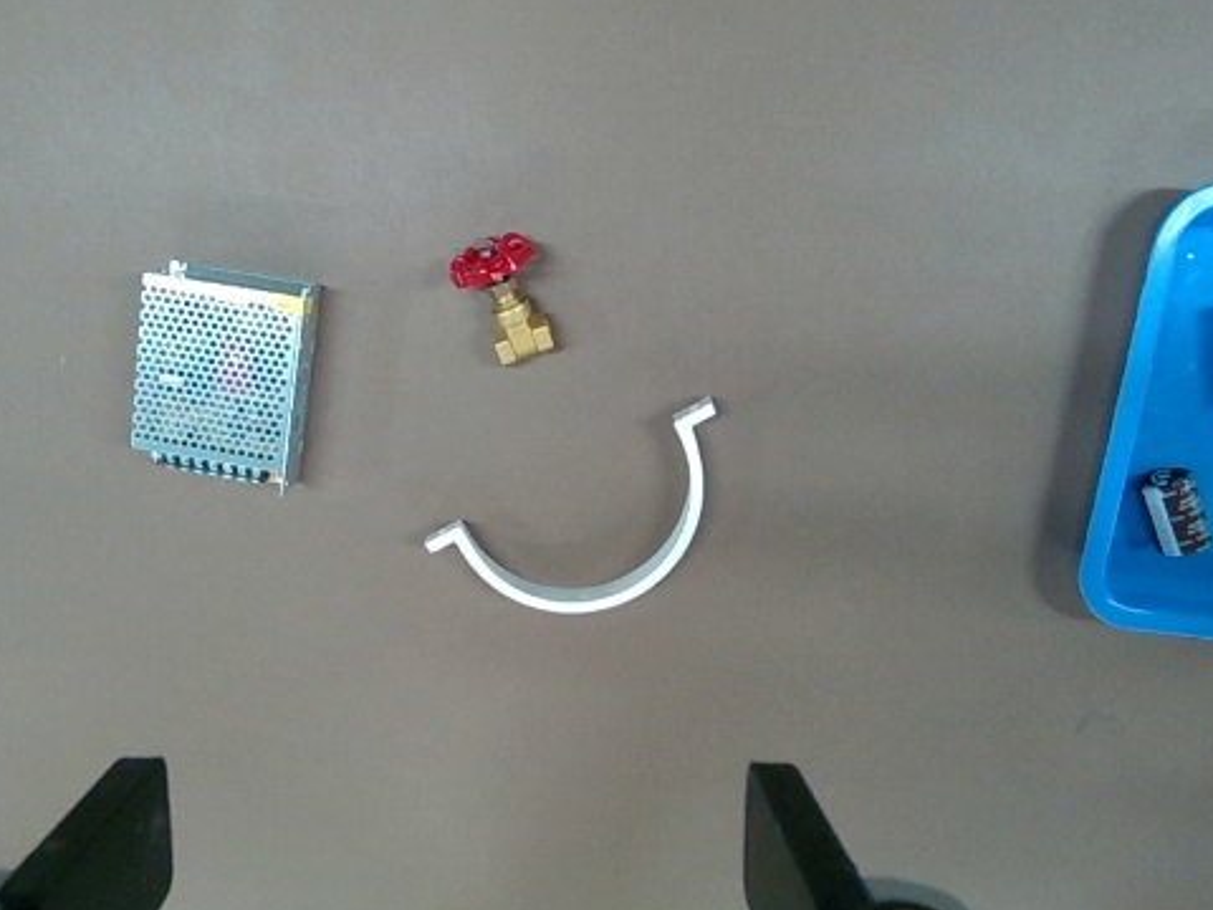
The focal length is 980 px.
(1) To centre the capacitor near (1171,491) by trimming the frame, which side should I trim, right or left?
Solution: left
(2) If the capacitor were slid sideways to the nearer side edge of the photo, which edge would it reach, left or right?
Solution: right
